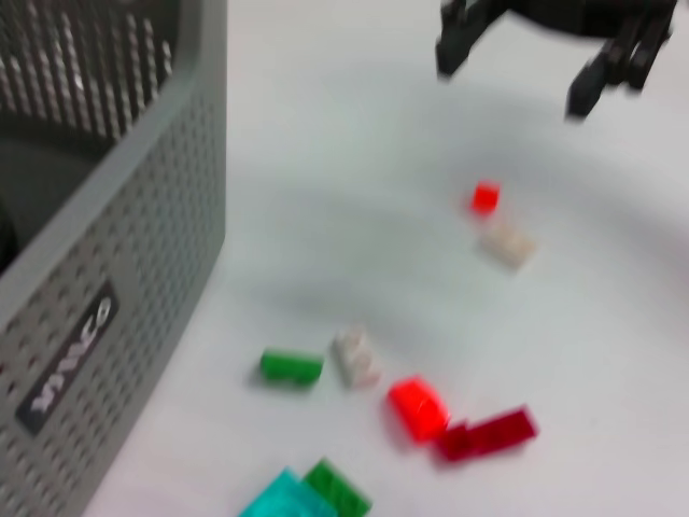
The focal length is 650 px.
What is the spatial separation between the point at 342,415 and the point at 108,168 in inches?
7.16

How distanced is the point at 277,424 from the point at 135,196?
14.5 cm

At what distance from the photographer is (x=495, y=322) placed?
0.384m

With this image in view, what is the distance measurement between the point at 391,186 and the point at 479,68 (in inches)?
6.88

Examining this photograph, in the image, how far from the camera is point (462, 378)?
357mm

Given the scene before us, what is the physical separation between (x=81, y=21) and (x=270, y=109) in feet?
0.545

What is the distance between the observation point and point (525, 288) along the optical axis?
1.322ft

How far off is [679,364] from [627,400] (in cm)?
4.5

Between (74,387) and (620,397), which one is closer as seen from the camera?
(74,387)

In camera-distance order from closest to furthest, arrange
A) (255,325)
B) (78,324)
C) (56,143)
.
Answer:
(78,324), (255,325), (56,143)

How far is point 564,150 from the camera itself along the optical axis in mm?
495

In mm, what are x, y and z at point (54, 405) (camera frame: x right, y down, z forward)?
(-96, 49, 225)

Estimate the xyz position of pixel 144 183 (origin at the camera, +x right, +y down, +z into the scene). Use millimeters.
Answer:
(-72, -30, 247)

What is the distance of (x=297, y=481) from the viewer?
29.9 centimetres

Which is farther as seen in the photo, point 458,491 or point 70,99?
point 70,99

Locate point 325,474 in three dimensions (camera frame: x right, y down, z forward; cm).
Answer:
(-0.6, 9.8, 30.4)

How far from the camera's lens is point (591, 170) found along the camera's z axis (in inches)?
18.97

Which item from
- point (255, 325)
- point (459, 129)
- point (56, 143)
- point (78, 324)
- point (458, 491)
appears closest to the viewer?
point (78, 324)

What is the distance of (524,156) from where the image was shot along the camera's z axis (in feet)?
1.595

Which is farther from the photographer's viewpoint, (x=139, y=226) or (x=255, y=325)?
(x=255, y=325)

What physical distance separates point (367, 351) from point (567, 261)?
6.18 inches

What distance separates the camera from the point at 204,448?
1.043 feet

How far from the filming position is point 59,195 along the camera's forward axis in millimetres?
411
